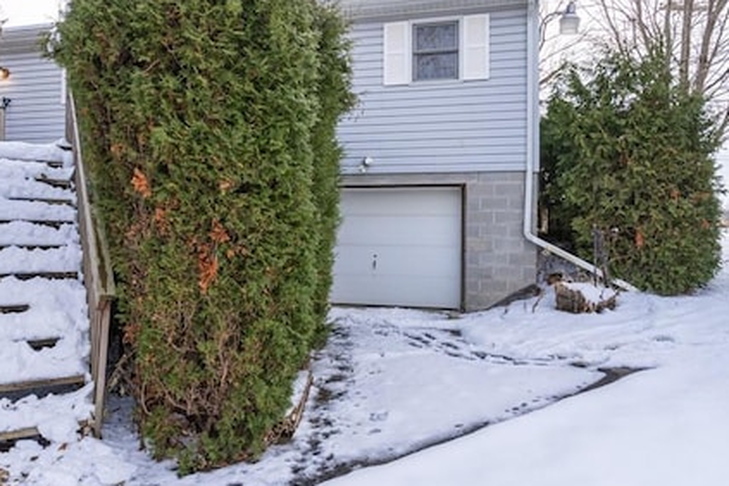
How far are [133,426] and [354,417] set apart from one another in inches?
53.0

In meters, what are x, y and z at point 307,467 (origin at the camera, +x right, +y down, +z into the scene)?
(-0.30, 1.18, 2.92)

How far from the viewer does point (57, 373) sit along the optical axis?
10.4 ft

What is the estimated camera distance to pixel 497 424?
322cm

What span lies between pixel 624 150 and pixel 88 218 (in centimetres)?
607

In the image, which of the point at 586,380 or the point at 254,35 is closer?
the point at 254,35

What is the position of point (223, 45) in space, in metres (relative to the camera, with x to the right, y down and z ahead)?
(-0.71, -0.99, 2.72)

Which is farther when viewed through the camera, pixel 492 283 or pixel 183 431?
pixel 492 283

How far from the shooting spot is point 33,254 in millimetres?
3958

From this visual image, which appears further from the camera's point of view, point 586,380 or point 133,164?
point 586,380

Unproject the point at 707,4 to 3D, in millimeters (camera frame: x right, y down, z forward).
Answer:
(7118, -4967, 11483)

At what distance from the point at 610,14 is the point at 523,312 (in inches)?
385

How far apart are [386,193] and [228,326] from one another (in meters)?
5.27

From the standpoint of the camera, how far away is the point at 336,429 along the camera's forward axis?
11.1 feet

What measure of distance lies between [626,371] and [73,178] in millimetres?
4983

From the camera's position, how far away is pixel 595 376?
13.9 feet

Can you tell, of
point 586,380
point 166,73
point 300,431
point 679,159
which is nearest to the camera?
point 166,73

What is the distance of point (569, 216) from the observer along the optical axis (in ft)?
24.7

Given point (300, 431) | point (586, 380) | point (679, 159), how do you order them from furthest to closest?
point (679, 159)
point (586, 380)
point (300, 431)

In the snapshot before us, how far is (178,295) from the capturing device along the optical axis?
2.76m

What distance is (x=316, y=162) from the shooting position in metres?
3.94

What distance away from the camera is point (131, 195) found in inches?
111

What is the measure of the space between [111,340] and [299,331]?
1.67 m
